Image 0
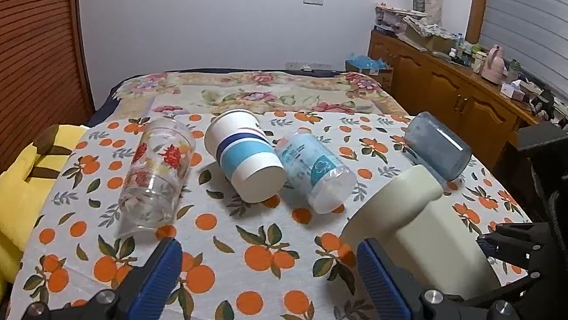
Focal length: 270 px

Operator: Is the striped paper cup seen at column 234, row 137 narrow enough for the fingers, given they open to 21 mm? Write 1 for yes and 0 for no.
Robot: 0
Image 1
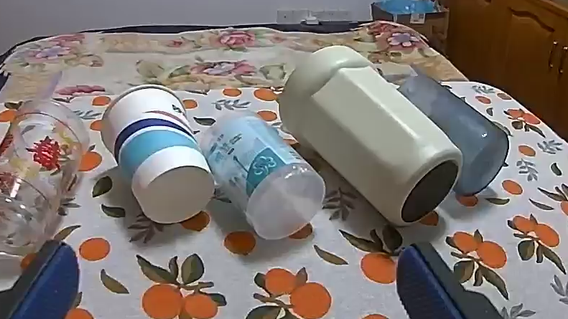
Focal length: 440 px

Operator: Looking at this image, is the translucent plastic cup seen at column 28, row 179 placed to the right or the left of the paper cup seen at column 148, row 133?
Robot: left
